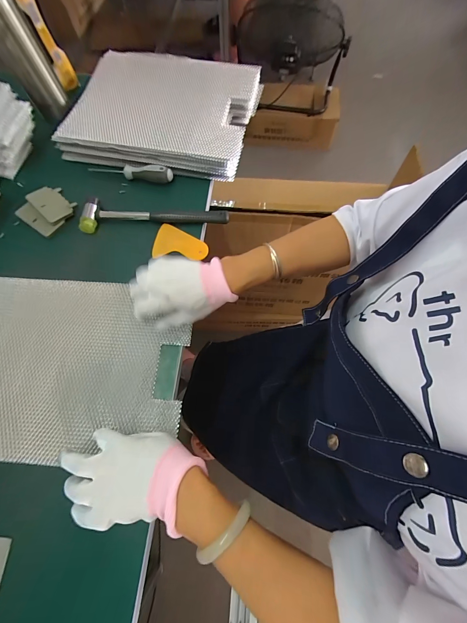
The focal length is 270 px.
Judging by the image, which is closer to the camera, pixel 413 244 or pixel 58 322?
pixel 413 244

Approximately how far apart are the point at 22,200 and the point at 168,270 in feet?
1.15

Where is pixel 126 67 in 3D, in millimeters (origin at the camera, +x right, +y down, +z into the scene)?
(-227, -518, 567)

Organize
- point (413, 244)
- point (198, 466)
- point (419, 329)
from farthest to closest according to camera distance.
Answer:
point (198, 466) → point (413, 244) → point (419, 329)

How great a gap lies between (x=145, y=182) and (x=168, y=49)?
2.46m

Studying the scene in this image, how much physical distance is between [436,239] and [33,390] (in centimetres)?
50.0

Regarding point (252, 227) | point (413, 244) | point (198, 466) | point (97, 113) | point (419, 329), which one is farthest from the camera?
point (97, 113)

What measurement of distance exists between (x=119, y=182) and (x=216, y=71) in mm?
328

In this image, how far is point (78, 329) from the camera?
0.40m

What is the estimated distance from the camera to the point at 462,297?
18.5cm

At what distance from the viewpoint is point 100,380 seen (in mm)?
372

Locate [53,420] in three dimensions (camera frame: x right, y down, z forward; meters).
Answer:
(-0.238, 0.144, 0.352)

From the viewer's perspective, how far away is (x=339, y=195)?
73.2cm

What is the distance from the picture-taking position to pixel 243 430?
0.51m

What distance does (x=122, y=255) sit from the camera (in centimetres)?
48.0

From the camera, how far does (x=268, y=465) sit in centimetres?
47.0

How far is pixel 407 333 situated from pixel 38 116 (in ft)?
2.42

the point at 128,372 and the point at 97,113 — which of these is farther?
the point at 97,113

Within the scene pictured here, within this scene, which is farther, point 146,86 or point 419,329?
point 146,86

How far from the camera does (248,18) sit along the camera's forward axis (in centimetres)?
103.3

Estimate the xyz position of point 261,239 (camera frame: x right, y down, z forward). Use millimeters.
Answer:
(62, -157, 580)

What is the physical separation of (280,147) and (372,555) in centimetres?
172.6

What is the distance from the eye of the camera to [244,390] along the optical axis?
524mm
